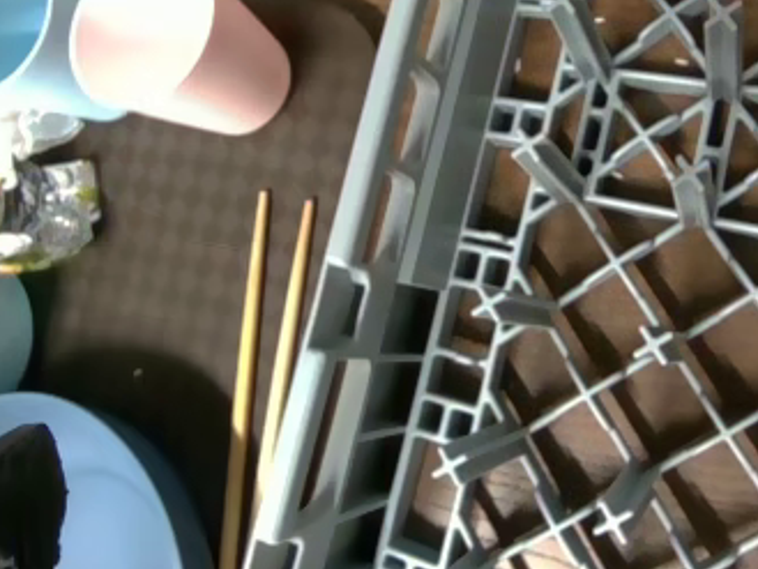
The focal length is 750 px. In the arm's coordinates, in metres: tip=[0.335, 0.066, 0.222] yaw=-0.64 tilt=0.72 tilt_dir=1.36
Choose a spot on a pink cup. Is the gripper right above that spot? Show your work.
Pink cup: at (139, 28)
Where the gripper would land: (645, 406)
Gap right in the picture: about -0.220 m
Gap up in the picture: about 0.174 m
Picture right, in the arm's axes = (cos(yaw), sin(yaw)) = (cos(-0.64), sin(-0.64)) = (0.802, -0.597)
Picture up, in the arm's axes = (-sin(yaw), cos(yaw)) = (0.597, 0.802)
Move = gap right * picture right + gap up * picture up = -0.220 * (0.802, -0.597) + 0.174 * (0.597, 0.802) = (-0.073, 0.271) m
Goal = tip + move = (0.335, 0.066) + (-0.073, 0.271) = (0.262, 0.337) m
Length of the move = sqrt((-0.073)^2 + 0.271^2) = 0.281 m
Lined up (within 0.02 m)? 0.281 >= 0.02, so no
